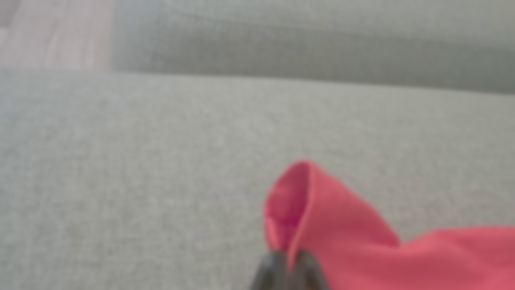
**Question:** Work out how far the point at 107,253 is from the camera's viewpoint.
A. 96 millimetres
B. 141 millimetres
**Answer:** B

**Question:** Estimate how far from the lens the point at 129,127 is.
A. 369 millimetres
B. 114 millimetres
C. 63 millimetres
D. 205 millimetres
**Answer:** D

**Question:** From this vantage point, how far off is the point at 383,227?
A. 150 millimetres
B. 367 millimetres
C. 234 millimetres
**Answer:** A

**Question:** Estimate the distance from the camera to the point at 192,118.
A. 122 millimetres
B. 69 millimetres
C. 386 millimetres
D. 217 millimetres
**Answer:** D

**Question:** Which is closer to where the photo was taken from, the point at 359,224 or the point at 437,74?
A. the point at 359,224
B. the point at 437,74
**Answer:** A

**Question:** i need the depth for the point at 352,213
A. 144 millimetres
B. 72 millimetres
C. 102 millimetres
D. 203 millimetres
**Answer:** A

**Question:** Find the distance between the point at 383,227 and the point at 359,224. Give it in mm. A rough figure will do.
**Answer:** 11 millimetres

